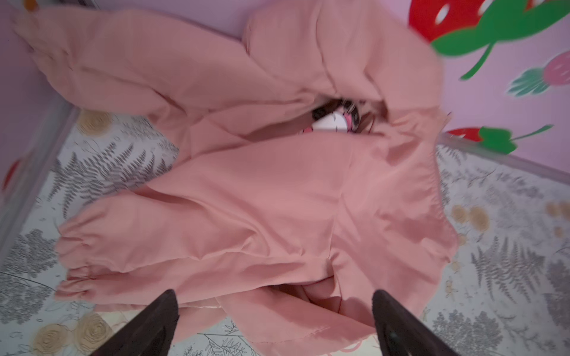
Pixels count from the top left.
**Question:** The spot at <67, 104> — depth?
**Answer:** 27.8 centimetres.

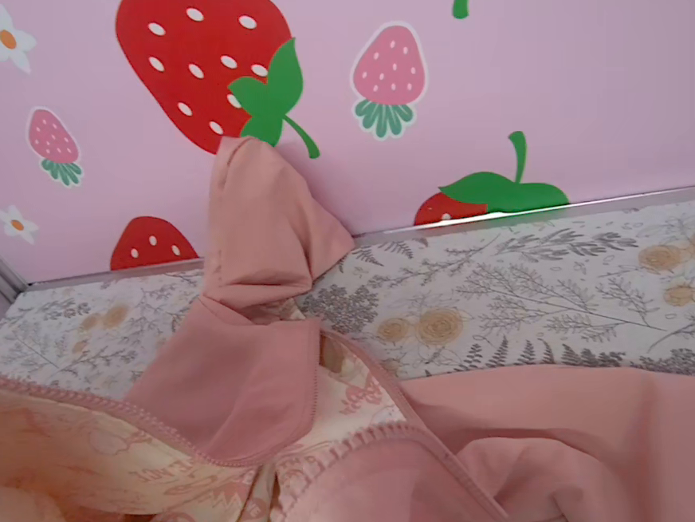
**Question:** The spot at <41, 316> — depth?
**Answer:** 70.3 centimetres.

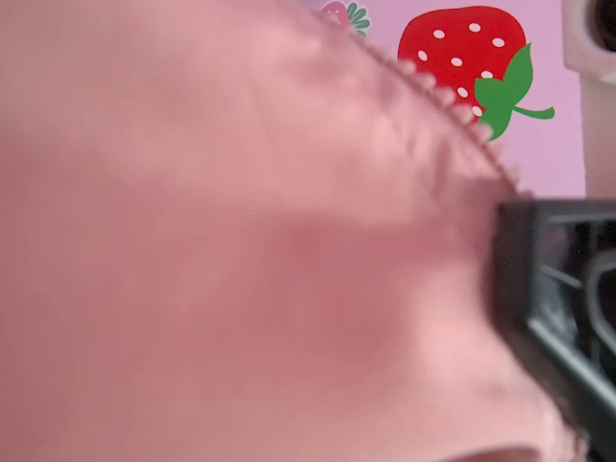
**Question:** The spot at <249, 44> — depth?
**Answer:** 4.8 centimetres.

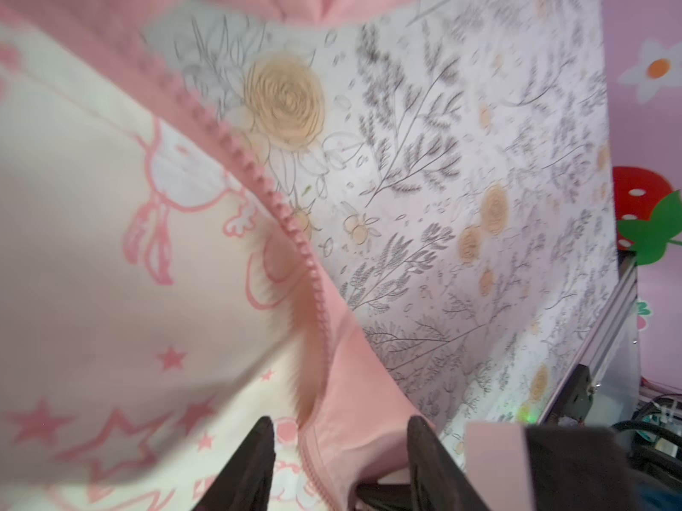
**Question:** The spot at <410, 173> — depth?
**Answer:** 18.2 centimetres.

